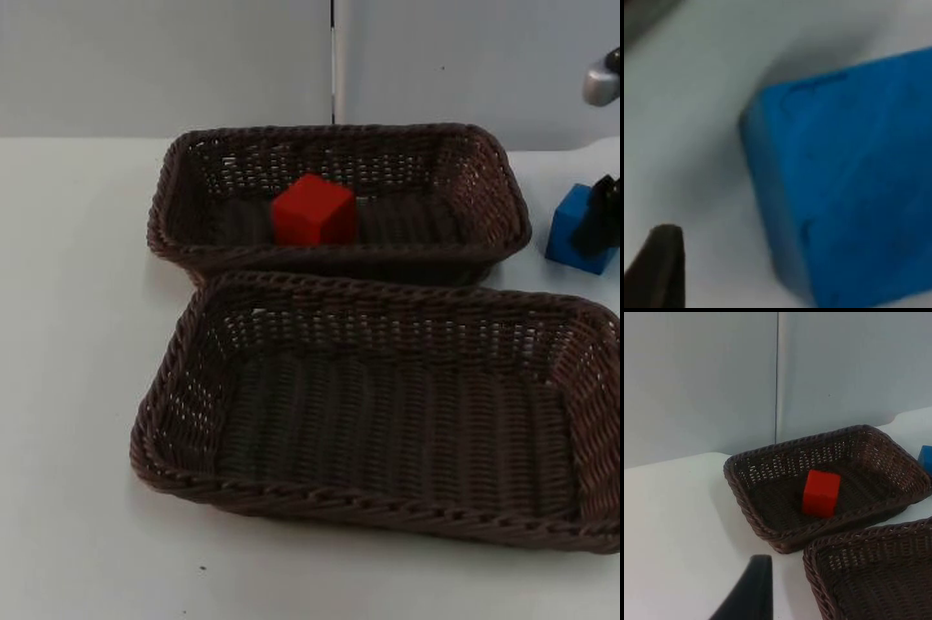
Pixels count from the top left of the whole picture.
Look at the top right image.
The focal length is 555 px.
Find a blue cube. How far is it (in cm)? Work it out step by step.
Pixel: (885, 168)
Endpoints: (853, 67), (911, 294)
Apparent size = √((911 − 853)² + (294 − 67)²) = 234 px
Actual size ≈ 4.9 cm
Distance = focal length × actual size ÷ apparent size = 555 × 4.9 ÷ 234 = 11.6 cm
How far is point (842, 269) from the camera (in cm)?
11.4
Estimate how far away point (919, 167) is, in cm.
11.8
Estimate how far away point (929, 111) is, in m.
0.121
